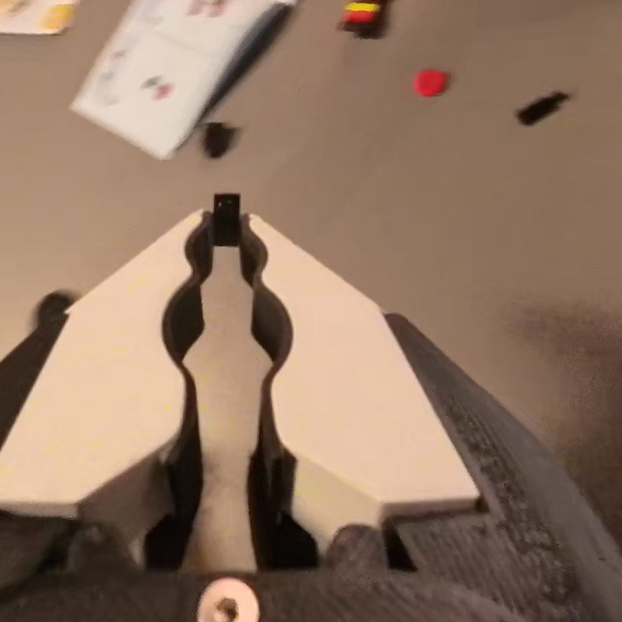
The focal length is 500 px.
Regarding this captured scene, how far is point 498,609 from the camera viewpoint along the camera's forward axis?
0.058 metres

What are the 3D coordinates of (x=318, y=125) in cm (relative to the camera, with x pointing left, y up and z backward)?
(-0.2, 11.1, -29.2)

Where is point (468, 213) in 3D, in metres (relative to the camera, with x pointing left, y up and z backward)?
(-0.074, 0.050, -0.260)

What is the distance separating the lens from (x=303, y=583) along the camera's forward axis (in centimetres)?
5.6

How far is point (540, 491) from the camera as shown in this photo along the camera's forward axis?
0.241 feet

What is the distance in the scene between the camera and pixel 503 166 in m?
0.264

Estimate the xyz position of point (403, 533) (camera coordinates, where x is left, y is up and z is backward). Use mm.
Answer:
(-10, -27, -66)

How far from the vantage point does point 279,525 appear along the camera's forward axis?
233 millimetres

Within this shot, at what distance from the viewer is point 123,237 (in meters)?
0.294

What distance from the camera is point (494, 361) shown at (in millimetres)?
238

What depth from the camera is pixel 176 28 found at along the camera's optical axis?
31.5 centimetres

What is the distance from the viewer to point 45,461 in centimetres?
6.5
